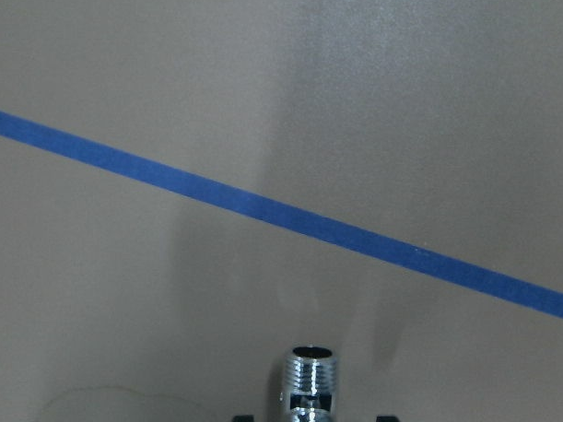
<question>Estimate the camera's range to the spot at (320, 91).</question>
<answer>Approx. 7.0 in</answer>
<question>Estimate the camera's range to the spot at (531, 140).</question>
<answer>Approx. 7.0 in</answer>
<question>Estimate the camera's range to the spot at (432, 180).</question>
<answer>Approx. 7.0 in</answer>
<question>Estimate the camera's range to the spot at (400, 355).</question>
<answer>Approx. 7.1 in</answer>
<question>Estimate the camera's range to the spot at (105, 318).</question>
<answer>Approx. 7.2 in</answer>
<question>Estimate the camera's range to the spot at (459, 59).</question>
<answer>Approx. 6.9 in</answer>
